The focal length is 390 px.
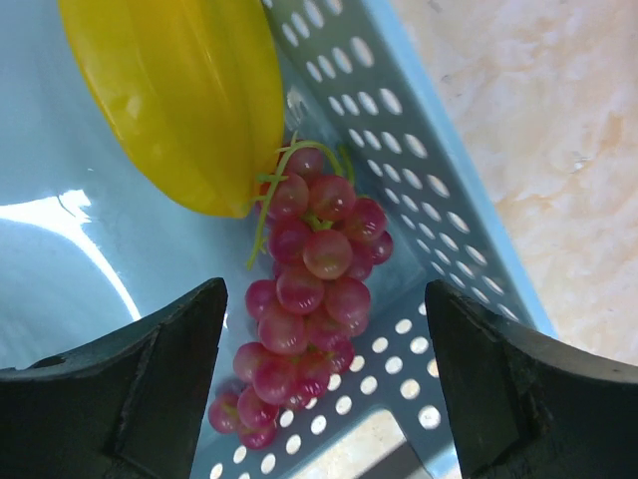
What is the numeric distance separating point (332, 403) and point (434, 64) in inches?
6.42

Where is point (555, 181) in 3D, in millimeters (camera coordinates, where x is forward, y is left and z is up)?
(215, -129, 33)

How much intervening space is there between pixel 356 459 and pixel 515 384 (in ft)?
0.335

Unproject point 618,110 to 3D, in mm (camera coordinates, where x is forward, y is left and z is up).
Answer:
(210, -161, 71)

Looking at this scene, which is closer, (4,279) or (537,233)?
(4,279)

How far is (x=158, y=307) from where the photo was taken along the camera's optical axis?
180 millimetres

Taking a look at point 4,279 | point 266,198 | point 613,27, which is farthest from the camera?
point 613,27

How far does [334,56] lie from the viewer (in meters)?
0.119

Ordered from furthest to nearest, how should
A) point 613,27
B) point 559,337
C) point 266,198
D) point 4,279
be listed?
point 559,337, point 613,27, point 4,279, point 266,198

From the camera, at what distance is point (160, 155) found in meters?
0.118

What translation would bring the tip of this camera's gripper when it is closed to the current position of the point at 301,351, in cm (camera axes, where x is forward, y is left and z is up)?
(1.0, 1.0, -2.6)

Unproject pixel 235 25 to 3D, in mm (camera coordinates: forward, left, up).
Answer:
(113, 26, 63)

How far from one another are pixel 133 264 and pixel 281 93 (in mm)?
100

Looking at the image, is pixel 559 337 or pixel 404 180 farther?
pixel 559 337

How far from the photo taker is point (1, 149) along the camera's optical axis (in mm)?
145

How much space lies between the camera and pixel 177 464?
0.337ft

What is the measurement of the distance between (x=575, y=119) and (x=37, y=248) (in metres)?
0.266

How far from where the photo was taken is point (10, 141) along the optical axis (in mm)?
145

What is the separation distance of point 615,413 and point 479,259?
0.085m

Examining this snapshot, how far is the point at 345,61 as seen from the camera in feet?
0.375

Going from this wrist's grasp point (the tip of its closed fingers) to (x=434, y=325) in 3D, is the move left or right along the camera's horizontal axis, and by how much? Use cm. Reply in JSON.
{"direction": "right", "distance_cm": 3.8}

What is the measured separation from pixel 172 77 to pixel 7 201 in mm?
97

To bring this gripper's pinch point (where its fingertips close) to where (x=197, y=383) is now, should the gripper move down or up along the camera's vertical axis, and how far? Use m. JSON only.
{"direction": "down", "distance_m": 0.025}

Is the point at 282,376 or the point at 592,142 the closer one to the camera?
the point at 282,376

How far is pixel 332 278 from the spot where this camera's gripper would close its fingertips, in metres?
0.005

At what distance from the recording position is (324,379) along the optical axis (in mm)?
170

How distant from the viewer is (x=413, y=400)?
158 mm
